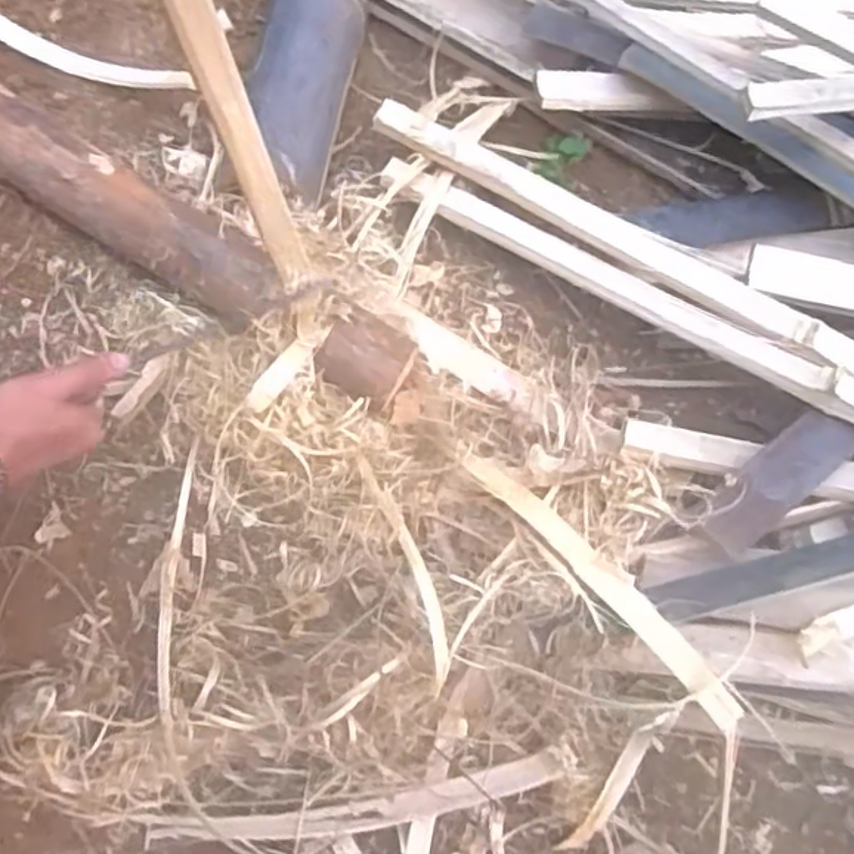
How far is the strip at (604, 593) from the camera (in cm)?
59.0
